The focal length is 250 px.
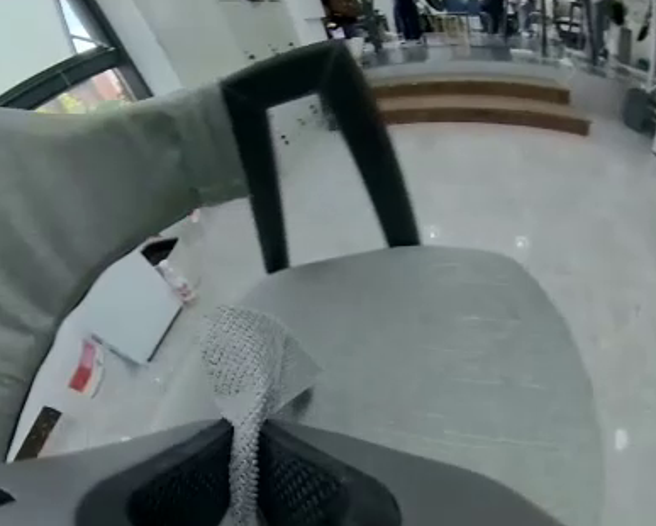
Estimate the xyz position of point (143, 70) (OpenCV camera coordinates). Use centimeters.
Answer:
(-96.3, -118.5, 107.1)

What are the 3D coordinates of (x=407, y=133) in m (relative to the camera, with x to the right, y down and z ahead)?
(0.517, -0.793, 1.577)

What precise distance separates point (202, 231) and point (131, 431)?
35.08 inches

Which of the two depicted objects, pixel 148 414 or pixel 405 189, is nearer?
pixel 405 189

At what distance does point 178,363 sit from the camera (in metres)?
0.72

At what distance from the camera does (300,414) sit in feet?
0.56

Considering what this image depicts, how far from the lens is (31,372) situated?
0.12m

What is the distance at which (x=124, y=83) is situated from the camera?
1095mm

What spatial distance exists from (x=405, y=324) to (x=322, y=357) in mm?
72

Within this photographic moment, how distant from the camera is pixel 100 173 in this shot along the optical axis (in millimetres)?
177

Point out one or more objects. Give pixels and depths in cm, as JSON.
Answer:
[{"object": "seat", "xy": [456, 348], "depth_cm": 18.4}, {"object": "cloth", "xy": [243, 367], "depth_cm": 8.6}]

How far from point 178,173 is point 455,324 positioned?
10.96 inches

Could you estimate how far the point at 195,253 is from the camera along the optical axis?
99.2 cm

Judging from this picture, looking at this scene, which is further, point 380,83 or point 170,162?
point 380,83

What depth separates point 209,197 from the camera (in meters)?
0.24

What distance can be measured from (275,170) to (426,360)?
213mm

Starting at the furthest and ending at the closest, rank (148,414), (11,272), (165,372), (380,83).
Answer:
(380,83), (165,372), (148,414), (11,272)

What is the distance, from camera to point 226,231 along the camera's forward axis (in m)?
1.18
